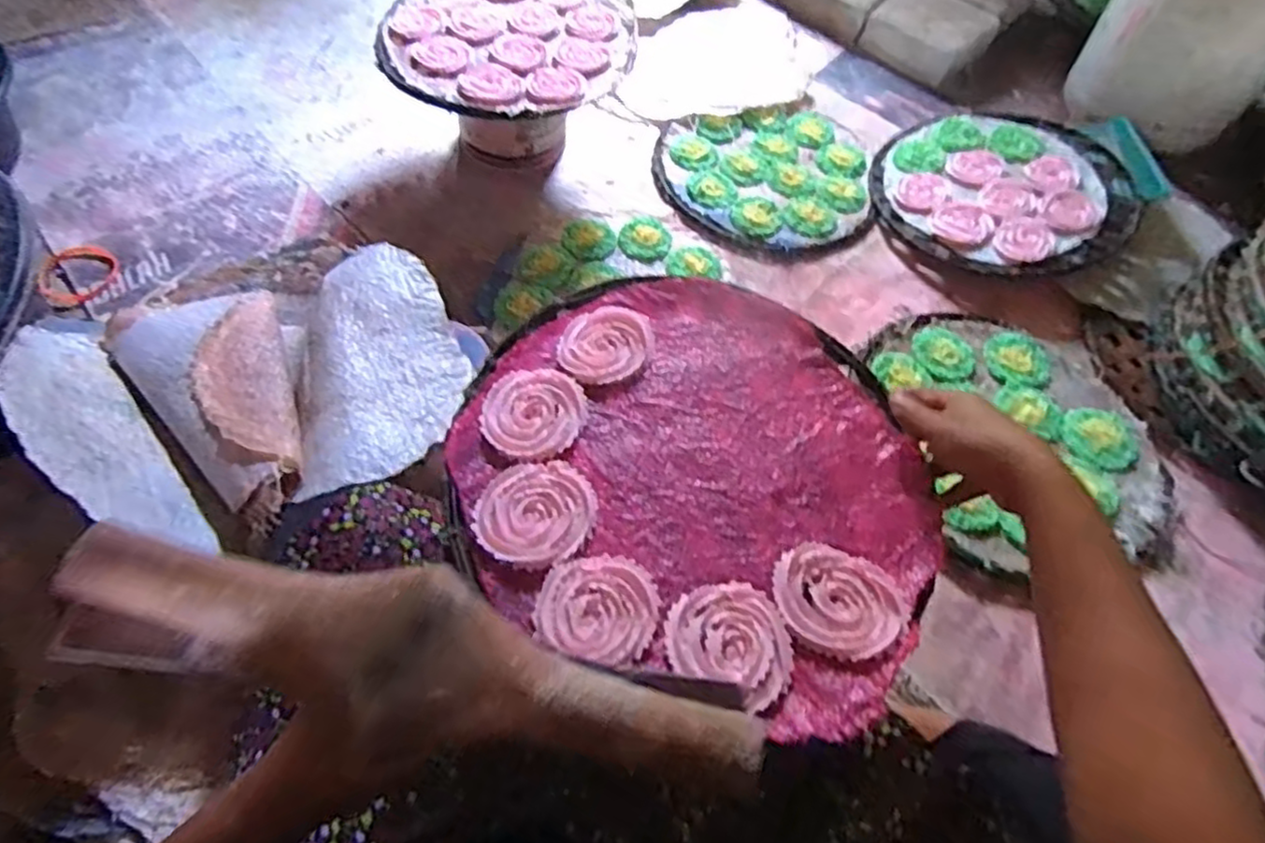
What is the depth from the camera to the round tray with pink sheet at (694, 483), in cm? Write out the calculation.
Edge pixels: (467, 395), (934, 584)
True size across the line of sight ≈ 39.3 cm
Size in pixels = √((934 - 467)² + (584 - 395)²) = 504 px
Focal length ≈ 690 px
Distance from the camera = focal length × true size / size in pixels = 690 × 39.3 / 504 = 53.8 cm
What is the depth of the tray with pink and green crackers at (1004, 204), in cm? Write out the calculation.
Edge pixels: (869, 185), (1142, 206)
True size across the line of sight ≈ 42.7 cm
Size in pixels = √((1142 - 869)² + (206 - 185)²) = 274 px
Distance from the camera = focal length × true size / size in pixels = 690 × 42.7 / 274 = 107.5 cm
